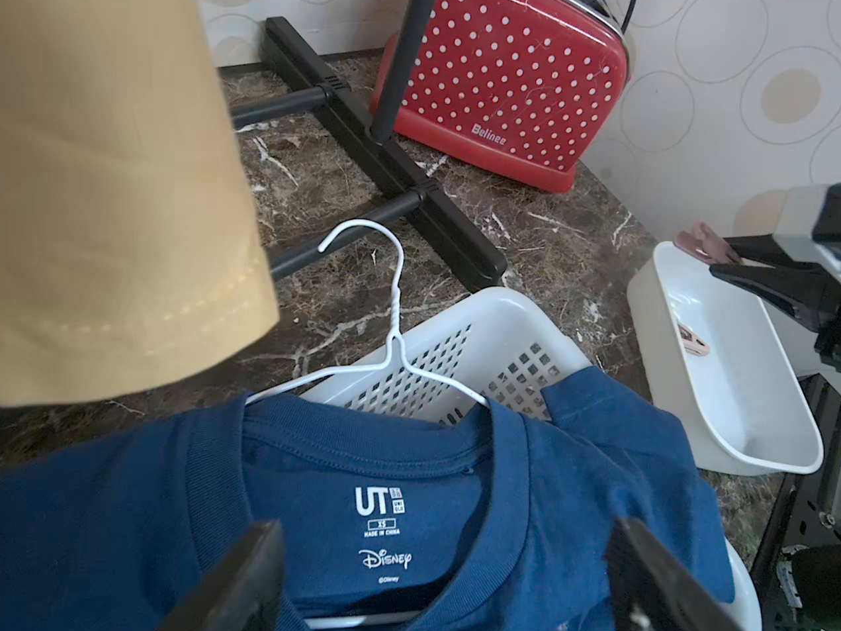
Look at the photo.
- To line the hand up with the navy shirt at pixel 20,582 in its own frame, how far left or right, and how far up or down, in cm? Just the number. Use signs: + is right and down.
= [-14.2, 6.0]
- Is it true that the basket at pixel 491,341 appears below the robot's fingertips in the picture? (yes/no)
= No.
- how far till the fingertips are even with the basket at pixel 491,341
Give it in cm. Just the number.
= 23.6
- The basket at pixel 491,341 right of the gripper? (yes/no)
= Yes.
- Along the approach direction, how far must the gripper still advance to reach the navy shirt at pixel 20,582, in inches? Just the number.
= 1.2
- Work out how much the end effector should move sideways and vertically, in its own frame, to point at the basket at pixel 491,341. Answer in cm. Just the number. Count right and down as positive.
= [3.7, 10.3]
